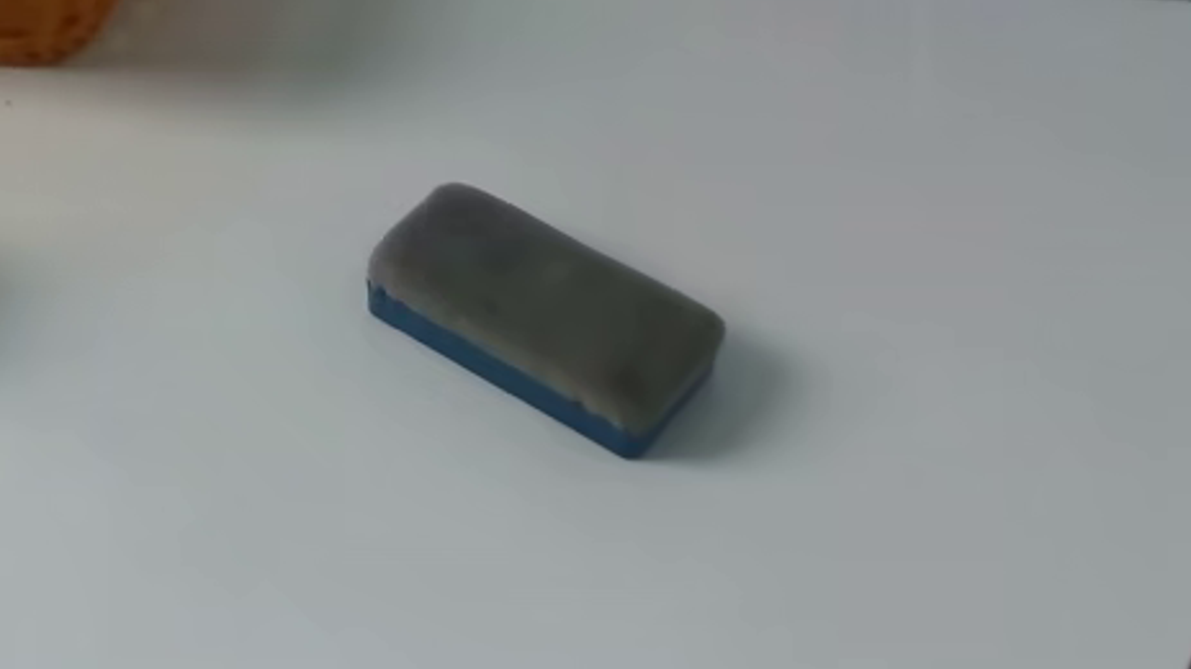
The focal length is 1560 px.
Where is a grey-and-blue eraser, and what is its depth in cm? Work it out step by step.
Location: (541, 317)
Endpoints: (392, 229), (692, 398)
Span in the image = sqrt((692 - 392)^2 + (398 - 229)^2) = 344 px
Actual span ≈ 11.1 cm
Depth = focal length * actual span / span in the image = 1560 * 11.1 / 344 = 50.3 cm
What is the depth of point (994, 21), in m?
0.654
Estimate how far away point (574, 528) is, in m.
0.465
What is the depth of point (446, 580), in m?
0.450
